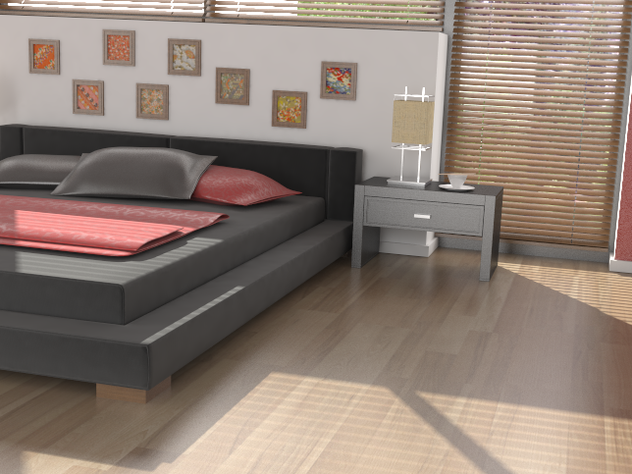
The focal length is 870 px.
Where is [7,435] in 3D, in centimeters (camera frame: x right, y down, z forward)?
(-80, 52, 234)

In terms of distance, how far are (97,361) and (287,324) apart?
985 millimetres

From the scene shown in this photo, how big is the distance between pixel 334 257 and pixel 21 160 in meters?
1.70

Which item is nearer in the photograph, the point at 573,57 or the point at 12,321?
the point at 12,321

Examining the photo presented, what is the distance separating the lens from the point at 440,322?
11.4 ft

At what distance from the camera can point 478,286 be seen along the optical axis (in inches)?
162

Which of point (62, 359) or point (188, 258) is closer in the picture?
point (62, 359)

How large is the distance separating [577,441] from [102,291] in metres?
1.47

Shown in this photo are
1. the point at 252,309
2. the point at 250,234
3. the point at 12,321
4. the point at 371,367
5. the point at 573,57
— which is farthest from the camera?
the point at 573,57

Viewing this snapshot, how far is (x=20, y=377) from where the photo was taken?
2.76 metres

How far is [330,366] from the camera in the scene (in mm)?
2930

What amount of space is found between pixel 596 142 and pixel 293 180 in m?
1.65

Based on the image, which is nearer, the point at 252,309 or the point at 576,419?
the point at 576,419

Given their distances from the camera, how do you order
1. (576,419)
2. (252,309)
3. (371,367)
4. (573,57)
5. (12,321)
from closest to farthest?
(576,419) → (12,321) → (371,367) → (252,309) → (573,57)

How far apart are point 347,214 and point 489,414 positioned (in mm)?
2210

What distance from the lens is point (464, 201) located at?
13.7ft

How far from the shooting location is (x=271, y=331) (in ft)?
10.8

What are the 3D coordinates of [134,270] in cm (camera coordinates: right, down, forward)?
(-58, 11, 287)

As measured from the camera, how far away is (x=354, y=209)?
4.35 meters

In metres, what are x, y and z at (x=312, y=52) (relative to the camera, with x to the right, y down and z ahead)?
(-0.02, -1.00, 4.74)

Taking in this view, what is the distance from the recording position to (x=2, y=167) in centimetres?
452

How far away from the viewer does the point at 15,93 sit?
17.5 ft

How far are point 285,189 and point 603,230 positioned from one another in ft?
5.83
